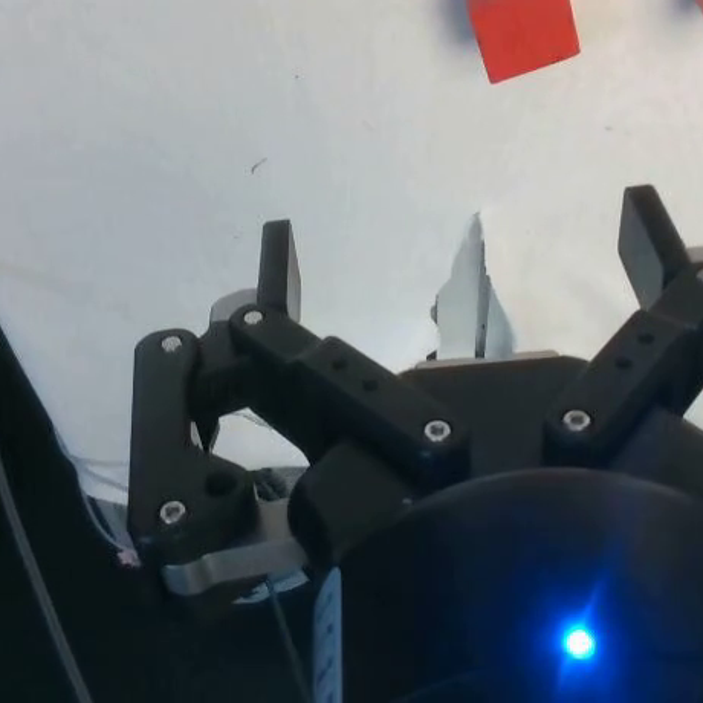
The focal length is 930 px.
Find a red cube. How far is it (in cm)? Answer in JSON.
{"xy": [521, 19], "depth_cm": 47.5}
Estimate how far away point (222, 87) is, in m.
0.566
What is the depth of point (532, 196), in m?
0.630
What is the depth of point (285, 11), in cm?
52.6
